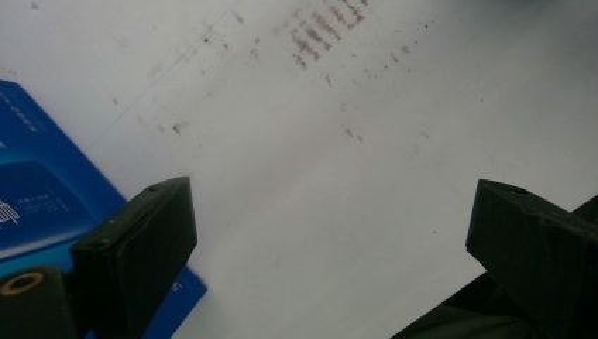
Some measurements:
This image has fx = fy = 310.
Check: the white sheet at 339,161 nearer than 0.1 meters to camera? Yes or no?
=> No
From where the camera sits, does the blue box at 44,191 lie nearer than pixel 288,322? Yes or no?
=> Yes
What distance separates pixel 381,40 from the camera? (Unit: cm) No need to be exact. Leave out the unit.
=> 24
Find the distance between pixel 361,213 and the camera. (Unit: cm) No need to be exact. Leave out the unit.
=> 25
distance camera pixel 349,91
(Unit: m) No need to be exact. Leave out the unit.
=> 0.24
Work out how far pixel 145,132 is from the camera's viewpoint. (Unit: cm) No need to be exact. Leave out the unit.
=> 26
